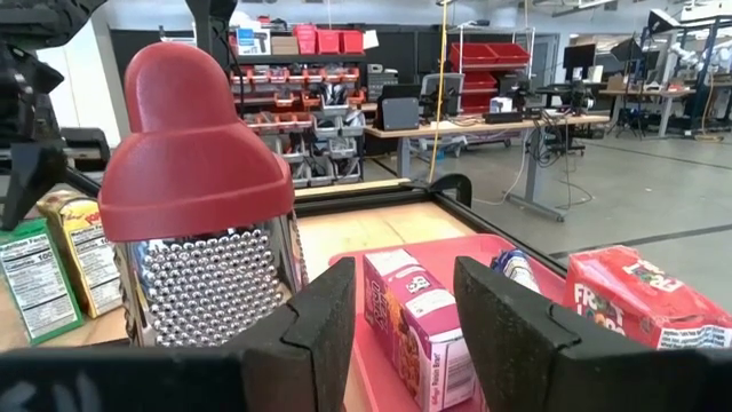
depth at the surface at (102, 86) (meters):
4.1
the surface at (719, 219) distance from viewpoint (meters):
2.7
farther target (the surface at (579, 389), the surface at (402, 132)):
surface at (402, 132)
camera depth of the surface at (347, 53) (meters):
2.1
